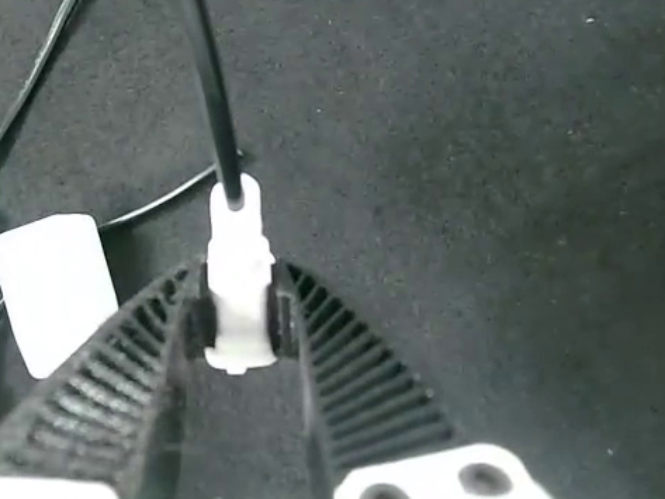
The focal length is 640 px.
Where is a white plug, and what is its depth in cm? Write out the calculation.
Position in the image: (241, 259)
Opposite edges: (207, 274), (270, 274)
Span in pixels = 270 - 207 = 63 px
True span ≈ 1.2 cm
Depth = focal length × true span / span in pixels = 640 × 1.2 / 63 = 12.2 cm
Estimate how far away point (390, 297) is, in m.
0.19
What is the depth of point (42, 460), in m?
0.08
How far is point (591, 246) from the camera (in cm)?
17.3
